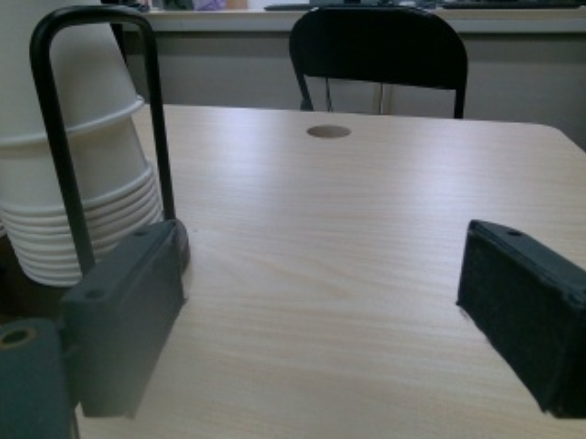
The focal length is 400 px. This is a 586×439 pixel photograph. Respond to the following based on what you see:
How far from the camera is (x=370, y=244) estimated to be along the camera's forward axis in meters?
0.246

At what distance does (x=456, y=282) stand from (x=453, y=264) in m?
0.016

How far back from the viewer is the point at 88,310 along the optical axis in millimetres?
64

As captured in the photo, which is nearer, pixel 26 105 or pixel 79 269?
pixel 26 105

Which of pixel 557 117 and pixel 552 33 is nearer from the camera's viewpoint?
pixel 552 33

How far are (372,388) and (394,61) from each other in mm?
897

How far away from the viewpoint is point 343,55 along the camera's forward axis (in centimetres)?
96.5

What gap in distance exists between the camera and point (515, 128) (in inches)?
17.69

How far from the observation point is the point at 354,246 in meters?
0.244

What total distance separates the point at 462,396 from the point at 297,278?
0.096 meters

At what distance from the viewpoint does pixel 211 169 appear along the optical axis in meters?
0.353

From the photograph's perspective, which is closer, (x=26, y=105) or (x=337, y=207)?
(x=26, y=105)

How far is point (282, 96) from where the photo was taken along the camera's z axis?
5.202 ft

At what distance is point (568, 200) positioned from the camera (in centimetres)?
29.5

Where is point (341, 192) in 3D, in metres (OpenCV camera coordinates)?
(0.037, -0.021, 0.309)

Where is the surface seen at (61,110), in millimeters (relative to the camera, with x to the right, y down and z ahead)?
(-94, -44, 159)

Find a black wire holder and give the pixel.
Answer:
(68, 156)

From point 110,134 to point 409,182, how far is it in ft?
0.760
